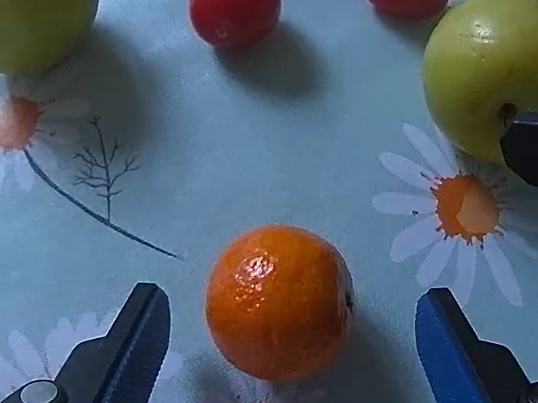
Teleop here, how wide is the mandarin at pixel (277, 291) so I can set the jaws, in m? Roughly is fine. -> 0.03 m
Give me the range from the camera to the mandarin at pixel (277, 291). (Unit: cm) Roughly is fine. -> 11 cm
